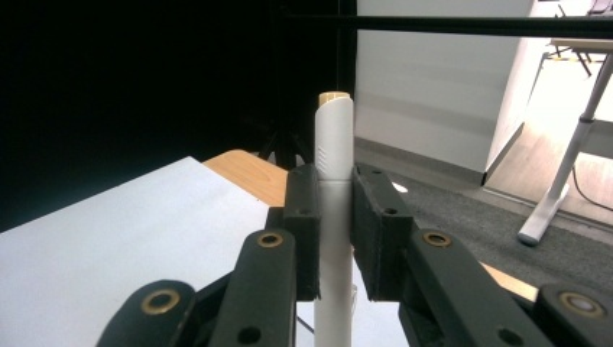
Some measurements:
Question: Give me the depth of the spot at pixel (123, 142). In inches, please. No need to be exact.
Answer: 34 inches.

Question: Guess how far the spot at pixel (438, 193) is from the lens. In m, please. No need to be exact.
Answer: 1.49 meters.

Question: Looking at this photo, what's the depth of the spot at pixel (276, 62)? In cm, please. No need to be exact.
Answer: 124 centimeters.

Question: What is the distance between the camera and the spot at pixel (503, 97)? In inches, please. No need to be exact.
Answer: 51 inches.

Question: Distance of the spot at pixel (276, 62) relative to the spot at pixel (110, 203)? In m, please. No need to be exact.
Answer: 0.94 meters.

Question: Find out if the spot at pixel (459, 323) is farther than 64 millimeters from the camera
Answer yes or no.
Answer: No.

